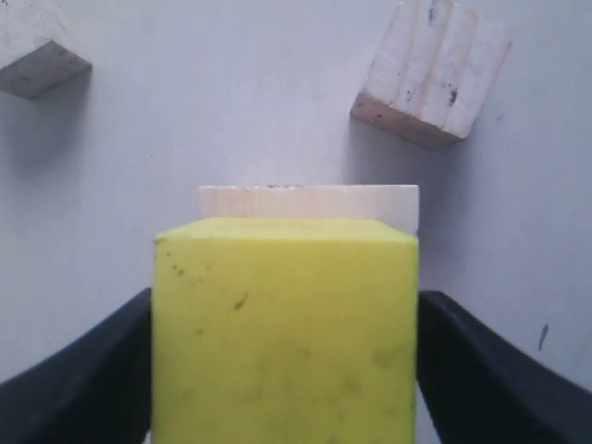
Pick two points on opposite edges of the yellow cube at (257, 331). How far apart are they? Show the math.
Actual size: about 5.5 cm
Edges: (154, 331), (415, 331)
Apparent size = 415 - 154 = 261 px
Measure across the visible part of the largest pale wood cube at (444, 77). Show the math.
Actual size: about 4.8 cm
Edges: (380, 48), (486, 96)
Apparent size = sqrt((486 - 380)^2 + (96 - 48)^2) = 116 px
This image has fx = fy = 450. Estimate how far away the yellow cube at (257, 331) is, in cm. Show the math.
Depth = focal length * actual size / apparent size = 450 * 5.5 / 261 = 9.5 cm
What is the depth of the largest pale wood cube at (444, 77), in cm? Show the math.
Depth = focal length * actual size / apparent size = 450 * 4.8 / 116 = 18.6 cm
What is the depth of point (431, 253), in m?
0.240
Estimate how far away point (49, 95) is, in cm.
24.4
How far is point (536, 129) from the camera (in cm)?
23.8
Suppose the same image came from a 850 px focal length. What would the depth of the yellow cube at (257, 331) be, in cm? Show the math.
Depth = focal length * actual size / apparent size = 850 * 5.5 / 261 = 17.9 cm
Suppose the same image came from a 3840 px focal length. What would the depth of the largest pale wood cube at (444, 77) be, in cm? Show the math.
Depth = focal length * actual size / apparent size = 3840 * 4.8 / 116 = 158.9 cm
